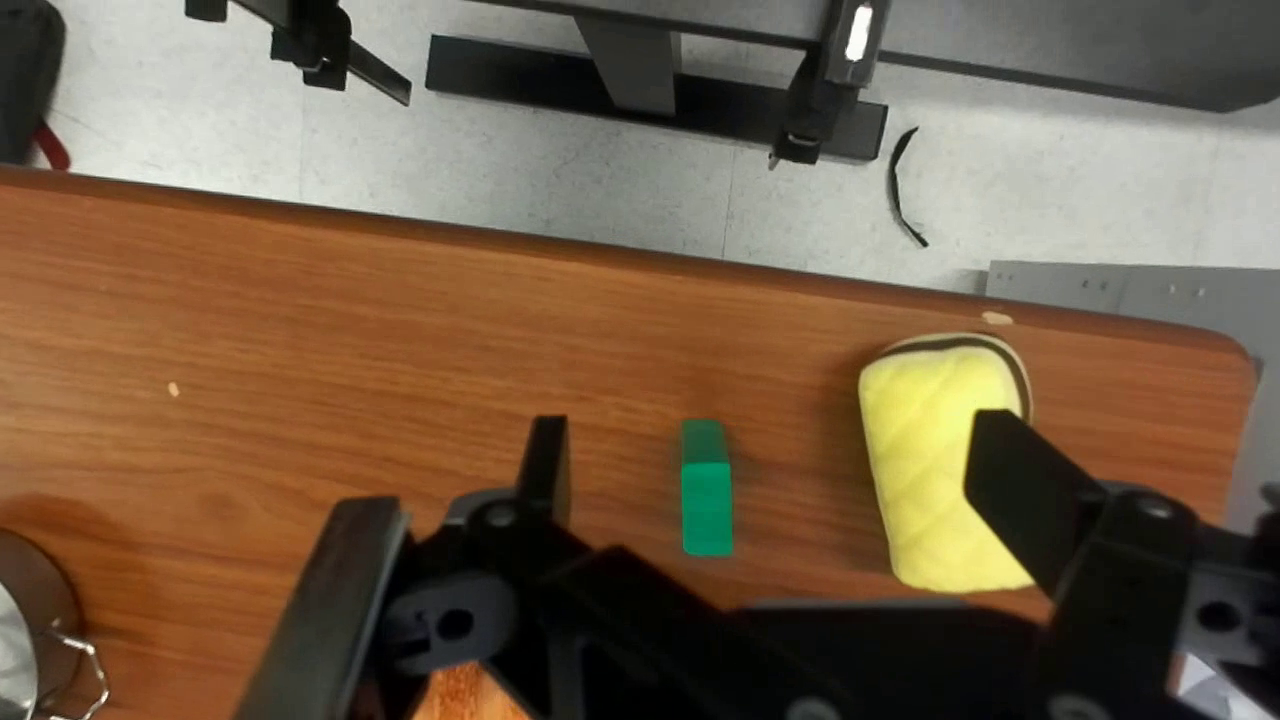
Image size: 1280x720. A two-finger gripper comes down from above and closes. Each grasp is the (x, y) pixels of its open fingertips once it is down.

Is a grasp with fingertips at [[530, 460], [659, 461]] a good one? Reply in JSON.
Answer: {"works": false, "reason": "misses"}

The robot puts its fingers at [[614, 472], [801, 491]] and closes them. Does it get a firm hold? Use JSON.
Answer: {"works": true}

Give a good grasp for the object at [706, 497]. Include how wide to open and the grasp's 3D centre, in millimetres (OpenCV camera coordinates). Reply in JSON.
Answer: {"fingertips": [[652, 482], [762, 477]], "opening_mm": 37, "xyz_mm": [21, 39, 244]}

